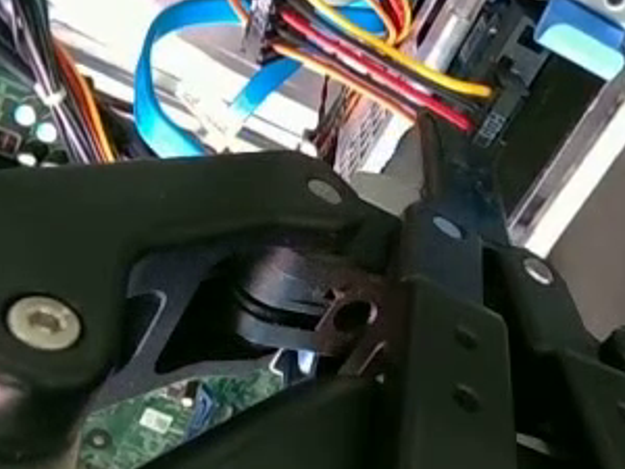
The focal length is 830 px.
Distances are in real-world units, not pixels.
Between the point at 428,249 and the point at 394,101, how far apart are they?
0.163 feet

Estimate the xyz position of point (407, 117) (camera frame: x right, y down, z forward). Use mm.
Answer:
(19, -23, 161)

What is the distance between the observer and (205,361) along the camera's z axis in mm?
116

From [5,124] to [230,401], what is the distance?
0.145m

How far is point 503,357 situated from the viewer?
0.096 meters

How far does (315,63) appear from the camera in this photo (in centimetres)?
16.1

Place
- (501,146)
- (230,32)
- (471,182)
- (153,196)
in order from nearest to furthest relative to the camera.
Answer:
(153,196), (471,182), (501,146), (230,32)

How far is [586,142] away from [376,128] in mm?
49

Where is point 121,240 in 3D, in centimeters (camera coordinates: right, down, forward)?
(-2.0, 0.1, 8.9)

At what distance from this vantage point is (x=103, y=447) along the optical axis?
0.399 metres

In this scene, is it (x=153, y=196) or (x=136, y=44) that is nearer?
(x=153, y=196)

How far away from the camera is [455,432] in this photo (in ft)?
0.265

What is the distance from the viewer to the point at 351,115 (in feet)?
0.765

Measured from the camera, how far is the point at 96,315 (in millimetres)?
79

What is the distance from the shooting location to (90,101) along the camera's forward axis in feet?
0.849

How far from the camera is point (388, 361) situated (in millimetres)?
93

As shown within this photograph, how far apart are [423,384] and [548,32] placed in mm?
85

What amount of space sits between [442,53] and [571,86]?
1.06 inches

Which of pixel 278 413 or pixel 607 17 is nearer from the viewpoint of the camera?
pixel 278 413

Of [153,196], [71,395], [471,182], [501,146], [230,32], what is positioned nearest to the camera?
[71,395]

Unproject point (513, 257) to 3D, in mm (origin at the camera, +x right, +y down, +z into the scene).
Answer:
(32, 4, 128)

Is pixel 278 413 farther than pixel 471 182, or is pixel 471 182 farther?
pixel 471 182
